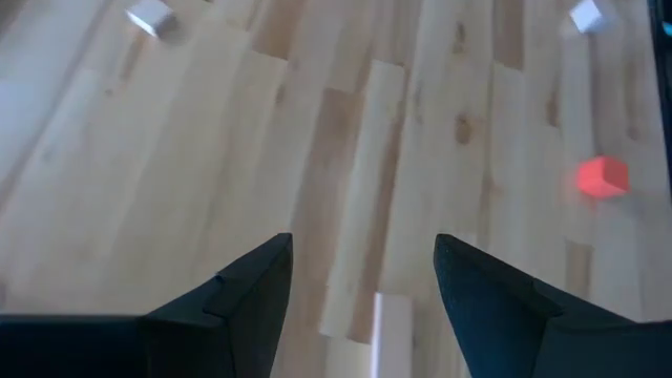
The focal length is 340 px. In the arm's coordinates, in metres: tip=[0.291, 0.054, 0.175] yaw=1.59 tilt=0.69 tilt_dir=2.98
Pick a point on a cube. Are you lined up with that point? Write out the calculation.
Cube: pixel (160, 15)
Where the gripper would land if it went straight down: (317, 286)
Gap right in the image: about -0.159 m
Gap up in the image: about 0.248 m
Image right, in the arm's axes = (cos(yaw), sin(yaw)) = (cos(1.59), sin(1.59)) = (-0.019, 1.000)
Image up, in the arm's axes = (-sin(yaw), cos(yaw)) = (-1.000, -0.019)
Move = gap right * image right + gap up * image up = -0.159 * (-0.019, 1.000) + 0.248 * (-1.000, -0.019) = (-0.245, -0.164) m
New position = tip + move = (0.291, 0.054) + (-0.245, -0.164) = (0.046, -0.110) m
Length of the move = sqrt((-0.245)^2 + (-0.164)^2) = 0.295 m
Lined up (within 0.02 m)? 0.295 >= 0.02, so no
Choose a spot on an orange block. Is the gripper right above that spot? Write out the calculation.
Orange block: pixel (603, 182)
Where the gripper would land if it went straight down: (317, 286)
Gap right in the image: about 0.284 m
Gap up in the image: about 0.102 m
Image right, in the arm's axes = (cos(yaw), sin(yaw)) = (cos(1.59), sin(1.59)) = (-0.019, 1.000)
Image up, in the arm's axes = (-sin(yaw), cos(yaw)) = (-1.000, -0.019)
Move = gap right * image right + gap up * image up = 0.284 * (-0.019, 1.000) + 0.102 * (-1.000, -0.019) = (-0.107, 0.282) m
New position = tip + move = (0.291, 0.054) + (-0.107, 0.282) = (0.184, 0.336) m
Length of the move = sqrt((-0.107)^2 + 0.282^2) = 0.302 m
Lined up (within 0.02 m)? 0.302 >= 0.02, so no
